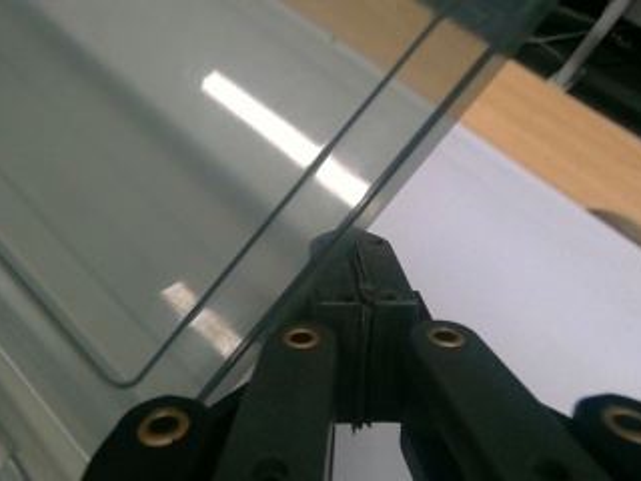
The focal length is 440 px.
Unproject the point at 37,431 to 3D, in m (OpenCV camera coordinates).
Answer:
(-0.065, 0.044, 0.098)

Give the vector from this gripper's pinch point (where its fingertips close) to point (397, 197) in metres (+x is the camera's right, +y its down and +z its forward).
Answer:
(0.022, -0.022, 0.045)

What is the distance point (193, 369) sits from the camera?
9.3cm

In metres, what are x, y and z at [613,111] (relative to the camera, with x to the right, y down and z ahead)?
(0.919, -0.406, 1.384)

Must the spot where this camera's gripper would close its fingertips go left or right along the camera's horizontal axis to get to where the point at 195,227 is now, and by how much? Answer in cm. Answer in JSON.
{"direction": "left", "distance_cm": 4.5}

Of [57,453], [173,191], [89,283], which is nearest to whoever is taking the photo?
[57,453]

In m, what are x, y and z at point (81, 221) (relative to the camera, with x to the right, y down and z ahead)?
(-0.072, -0.006, 0.129)

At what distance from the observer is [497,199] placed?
0.17 m

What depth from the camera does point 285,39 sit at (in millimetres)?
193

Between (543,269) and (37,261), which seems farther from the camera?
(543,269)

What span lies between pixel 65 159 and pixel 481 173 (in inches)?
5.88

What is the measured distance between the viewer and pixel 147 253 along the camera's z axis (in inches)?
5.04

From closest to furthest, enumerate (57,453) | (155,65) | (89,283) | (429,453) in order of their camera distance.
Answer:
(429,453), (57,453), (89,283), (155,65)

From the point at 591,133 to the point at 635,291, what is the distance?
0.11 m

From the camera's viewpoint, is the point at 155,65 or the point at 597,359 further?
the point at 155,65

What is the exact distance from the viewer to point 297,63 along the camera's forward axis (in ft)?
0.61

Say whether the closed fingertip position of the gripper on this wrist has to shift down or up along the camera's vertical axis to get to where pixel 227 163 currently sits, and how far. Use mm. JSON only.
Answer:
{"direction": "up", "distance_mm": 33}

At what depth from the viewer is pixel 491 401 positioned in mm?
56

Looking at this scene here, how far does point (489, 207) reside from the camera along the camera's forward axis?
0.16 meters

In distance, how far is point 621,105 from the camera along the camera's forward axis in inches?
55.38

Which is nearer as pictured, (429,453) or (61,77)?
(429,453)

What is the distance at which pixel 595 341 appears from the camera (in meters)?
0.14

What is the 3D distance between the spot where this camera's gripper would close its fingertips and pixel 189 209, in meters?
0.06

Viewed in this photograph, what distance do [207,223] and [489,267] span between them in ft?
0.31

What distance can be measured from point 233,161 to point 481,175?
0.10 m

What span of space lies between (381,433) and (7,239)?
0.379 ft

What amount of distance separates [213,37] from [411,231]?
11.9 cm
